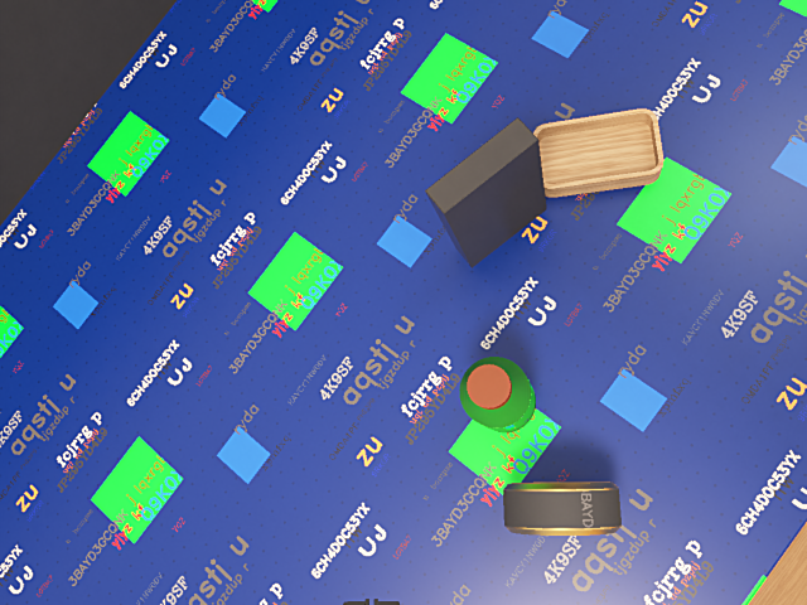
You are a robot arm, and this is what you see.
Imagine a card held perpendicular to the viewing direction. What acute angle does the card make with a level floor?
Approx. 18°.
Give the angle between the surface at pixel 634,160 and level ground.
Approx. 0°.
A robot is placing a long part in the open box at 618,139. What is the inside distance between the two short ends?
Approx. 10 cm.
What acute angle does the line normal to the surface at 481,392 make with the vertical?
Approx. 0°.
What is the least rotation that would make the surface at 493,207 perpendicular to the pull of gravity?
Approx. 90°.
